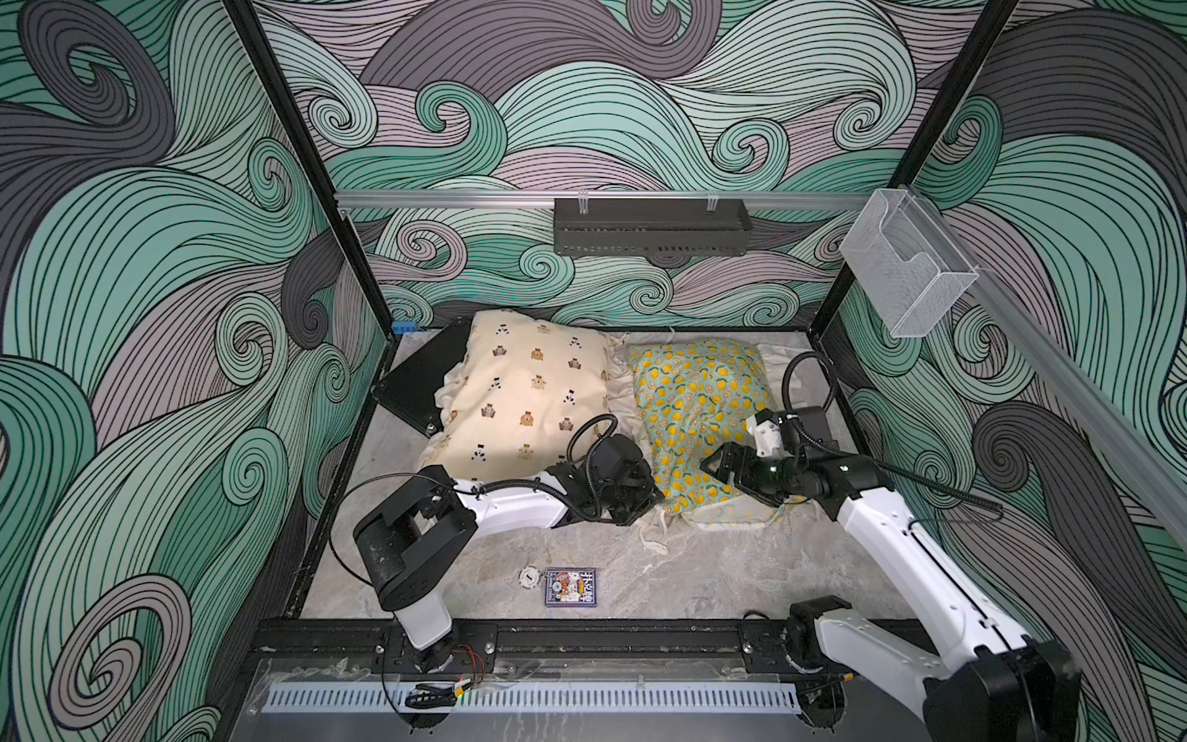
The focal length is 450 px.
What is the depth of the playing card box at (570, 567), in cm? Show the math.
Actual span ≈ 9.2 cm
Endpoints: (545, 567), (596, 567)
Span in pixels = 596 - 545 = 51 px
Depth = focal length * actual span / span in pixels = 450 * 9.2 / 51 = 81.2 cm
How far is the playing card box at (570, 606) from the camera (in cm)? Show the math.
Actual span ≈ 9.2 cm
Endpoints: (544, 605), (596, 606)
Span in pixels = sqrt((596 - 544)^2 + (606 - 605)^2) = 52 px
Depth = focal length * actual span / span in pixels = 450 * 9.2 / 52 = 79.6 cm
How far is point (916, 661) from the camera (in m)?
0.50
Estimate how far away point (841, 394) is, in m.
1.16
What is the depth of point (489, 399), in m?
0.91
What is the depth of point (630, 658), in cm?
74.4
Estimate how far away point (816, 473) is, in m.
0.57
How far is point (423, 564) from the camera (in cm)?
44.2
